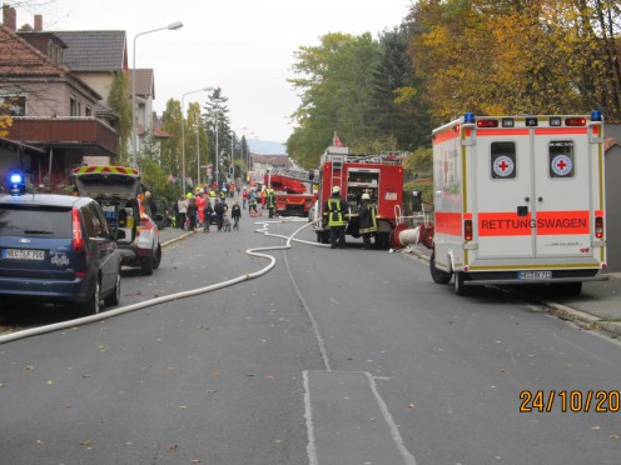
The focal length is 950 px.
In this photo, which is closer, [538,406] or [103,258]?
[538,406]

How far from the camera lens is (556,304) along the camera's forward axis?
1510 centimetres

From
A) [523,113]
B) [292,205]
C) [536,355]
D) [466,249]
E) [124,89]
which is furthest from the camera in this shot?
[292,205]

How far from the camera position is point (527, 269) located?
15.3 meters

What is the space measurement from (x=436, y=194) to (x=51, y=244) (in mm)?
7788

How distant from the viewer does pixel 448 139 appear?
53.3 feet

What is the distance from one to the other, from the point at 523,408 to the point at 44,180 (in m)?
25.4

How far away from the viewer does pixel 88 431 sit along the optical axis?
22.3 feet

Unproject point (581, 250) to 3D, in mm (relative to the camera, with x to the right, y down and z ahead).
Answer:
(4317, 289, 15369)

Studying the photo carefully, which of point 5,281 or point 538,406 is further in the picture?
point 5,281

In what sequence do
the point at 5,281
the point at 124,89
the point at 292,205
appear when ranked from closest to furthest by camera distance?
the point at 5,281 < the point at 124,89 < the point at 292,205

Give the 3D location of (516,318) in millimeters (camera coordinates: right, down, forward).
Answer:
(2940, 1225, 13744)

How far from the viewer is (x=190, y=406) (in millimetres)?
7613

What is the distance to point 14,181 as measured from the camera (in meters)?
14.1

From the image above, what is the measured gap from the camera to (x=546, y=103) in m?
31.5

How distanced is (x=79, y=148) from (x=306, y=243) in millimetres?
12077

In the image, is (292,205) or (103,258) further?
(292,205)

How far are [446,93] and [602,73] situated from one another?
684cm

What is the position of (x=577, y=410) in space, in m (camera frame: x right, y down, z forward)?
(2.13, 1.42, 7.70)

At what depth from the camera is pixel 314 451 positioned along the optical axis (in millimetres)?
6293

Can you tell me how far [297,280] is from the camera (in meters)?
19.4

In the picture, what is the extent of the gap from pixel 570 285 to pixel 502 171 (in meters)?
2.60

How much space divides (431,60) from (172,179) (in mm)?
15380
